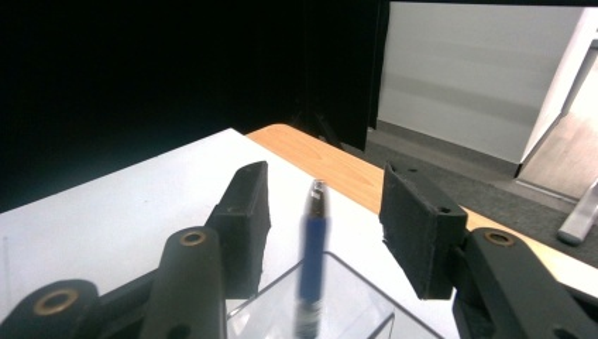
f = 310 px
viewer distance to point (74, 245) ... 11.7 in
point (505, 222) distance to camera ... 47.0 in
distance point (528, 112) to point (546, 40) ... 11.0 in
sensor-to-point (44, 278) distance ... 10.4 in
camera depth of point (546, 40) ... 44.8 in
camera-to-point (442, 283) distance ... 3.0 in
